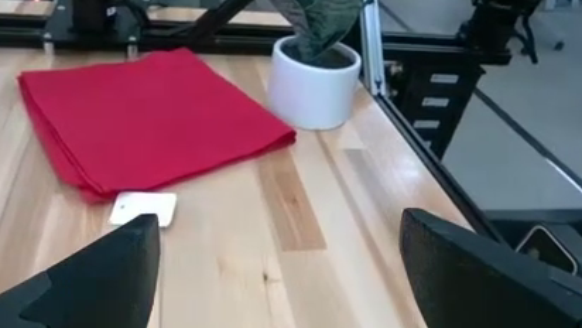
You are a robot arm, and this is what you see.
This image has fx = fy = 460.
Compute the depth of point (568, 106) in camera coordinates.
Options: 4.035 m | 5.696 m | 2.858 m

2.858 m

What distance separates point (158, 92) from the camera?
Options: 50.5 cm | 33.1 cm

50.5 cm

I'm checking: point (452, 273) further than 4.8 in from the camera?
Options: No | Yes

No

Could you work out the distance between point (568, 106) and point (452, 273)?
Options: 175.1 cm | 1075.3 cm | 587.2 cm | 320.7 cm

320.7 cm

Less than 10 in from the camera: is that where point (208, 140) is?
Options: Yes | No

No

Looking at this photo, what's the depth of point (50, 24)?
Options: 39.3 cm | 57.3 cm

57.3 cm

